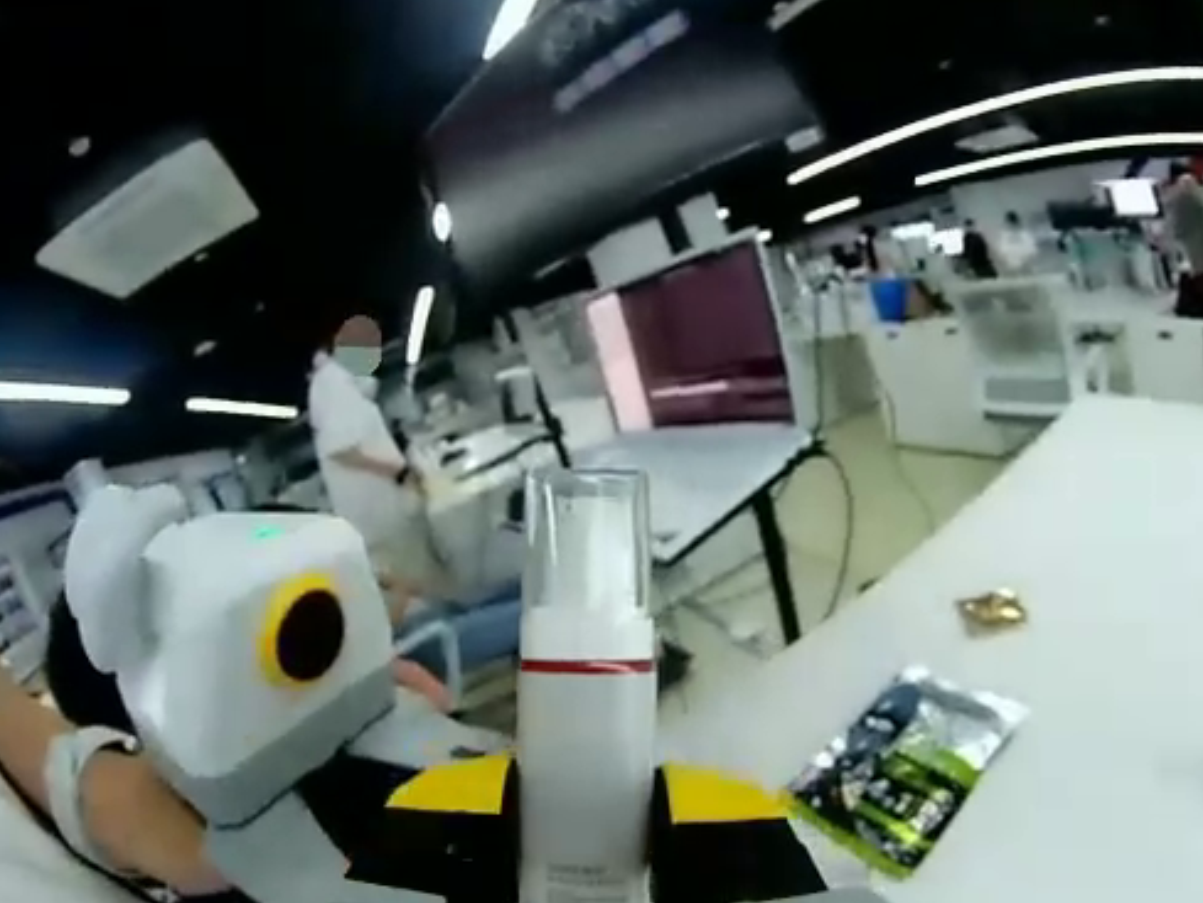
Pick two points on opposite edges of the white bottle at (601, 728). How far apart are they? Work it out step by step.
True size ≈ 2.6 cm
Endpoints: (517, 728), (653, 728)
Size in the image = 653 − 517 = 136 px
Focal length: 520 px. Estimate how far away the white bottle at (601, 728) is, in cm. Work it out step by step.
Distance = focal length × true size / size in the image = 520 × 2.6 / 136 = 9.9 cm
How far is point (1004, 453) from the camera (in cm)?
202.8
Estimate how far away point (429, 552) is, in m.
1.692
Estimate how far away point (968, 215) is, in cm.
311.5
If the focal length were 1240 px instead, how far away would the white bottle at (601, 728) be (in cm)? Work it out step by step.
Distance = focal length × true size / size in the image = 1240 × 2.6 / 136 = 23.7 cm
